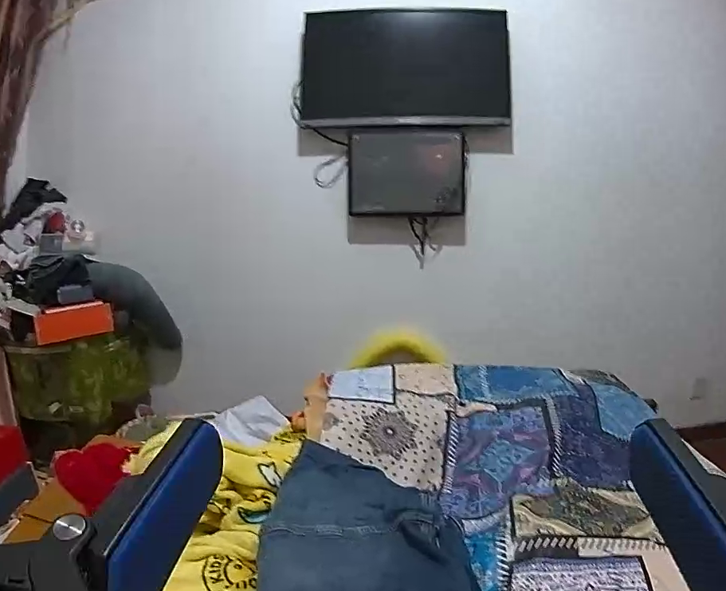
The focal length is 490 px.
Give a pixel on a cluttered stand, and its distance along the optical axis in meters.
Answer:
(69, 344), 1.380 meters

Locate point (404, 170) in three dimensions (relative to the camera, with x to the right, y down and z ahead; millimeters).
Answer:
(134, -418, 1591)

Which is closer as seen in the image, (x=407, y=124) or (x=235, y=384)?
(x=407, y=124)

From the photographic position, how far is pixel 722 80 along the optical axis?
1470 mm

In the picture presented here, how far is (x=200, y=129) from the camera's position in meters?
1.72

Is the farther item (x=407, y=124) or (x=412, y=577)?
(x=407, y=124)

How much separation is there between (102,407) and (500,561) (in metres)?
1.42

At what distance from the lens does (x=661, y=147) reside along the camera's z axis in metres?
1.55

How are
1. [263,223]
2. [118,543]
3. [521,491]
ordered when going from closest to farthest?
[118,543], [521,491], [263,223]

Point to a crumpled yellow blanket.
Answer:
(201,536)

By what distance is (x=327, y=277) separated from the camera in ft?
5.75

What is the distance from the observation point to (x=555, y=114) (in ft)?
5.18

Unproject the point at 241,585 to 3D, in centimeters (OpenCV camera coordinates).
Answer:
(-15.2, 33.8, 49.2)

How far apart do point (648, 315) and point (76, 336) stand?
204.3 centimetres

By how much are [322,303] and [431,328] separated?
404mm

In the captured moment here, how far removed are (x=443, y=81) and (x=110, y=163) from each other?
1350mm

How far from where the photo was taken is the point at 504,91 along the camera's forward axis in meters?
1.52

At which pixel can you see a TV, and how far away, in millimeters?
(407,65), 1545 millimeters

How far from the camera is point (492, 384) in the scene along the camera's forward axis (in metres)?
1.01

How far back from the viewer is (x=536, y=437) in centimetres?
79.1
